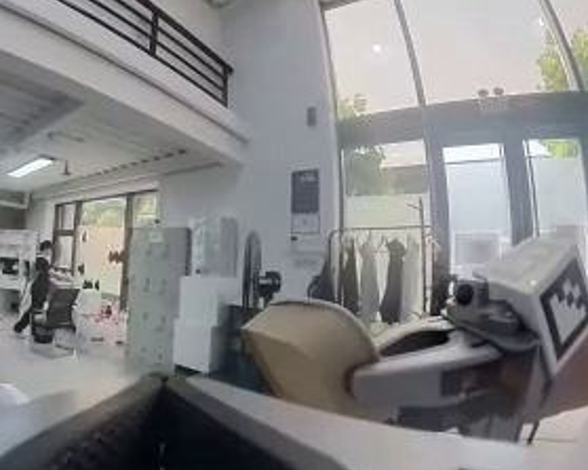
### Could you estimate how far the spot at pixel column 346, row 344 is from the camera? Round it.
0.2m.

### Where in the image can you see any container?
column 312, row 348

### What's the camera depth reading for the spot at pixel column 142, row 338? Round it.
3.3m.

